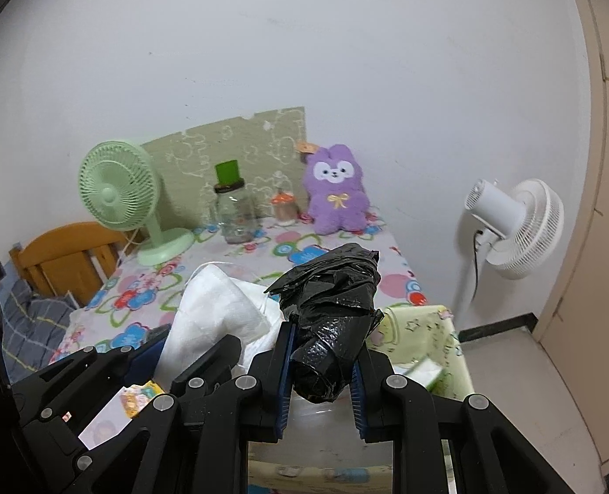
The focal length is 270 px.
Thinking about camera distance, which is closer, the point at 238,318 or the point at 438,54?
the point at 238,318

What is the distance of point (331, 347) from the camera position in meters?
0.09

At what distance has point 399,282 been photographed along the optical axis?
42.8 centimetres

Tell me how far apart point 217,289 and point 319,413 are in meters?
0.19

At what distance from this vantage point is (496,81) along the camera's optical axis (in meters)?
0.52

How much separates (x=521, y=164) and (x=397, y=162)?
0.46 m

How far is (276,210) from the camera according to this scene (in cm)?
65.9

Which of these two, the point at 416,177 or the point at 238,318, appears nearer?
the point at 238,318

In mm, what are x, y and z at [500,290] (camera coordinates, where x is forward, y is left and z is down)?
(898, -816, 171)

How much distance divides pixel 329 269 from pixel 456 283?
0.94 meters

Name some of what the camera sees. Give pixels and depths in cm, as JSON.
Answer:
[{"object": "pale green patterned box", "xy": [431, 326], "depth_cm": 23.9}, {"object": "white floor fan", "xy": [514, 225], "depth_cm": 53.2}, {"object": "crumpled black plastic bag", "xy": [332, 313], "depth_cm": 9.9}]

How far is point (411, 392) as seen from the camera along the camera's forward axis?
6.8cm

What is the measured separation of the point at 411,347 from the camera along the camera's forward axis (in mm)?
253

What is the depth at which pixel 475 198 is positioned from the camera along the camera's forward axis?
567mm

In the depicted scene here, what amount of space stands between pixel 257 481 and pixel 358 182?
0.59 meters

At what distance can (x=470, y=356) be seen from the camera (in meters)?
0.99

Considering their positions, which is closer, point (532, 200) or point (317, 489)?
point (317, 489)

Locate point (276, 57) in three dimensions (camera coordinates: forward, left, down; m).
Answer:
(0.544, 0.074, -0.467)
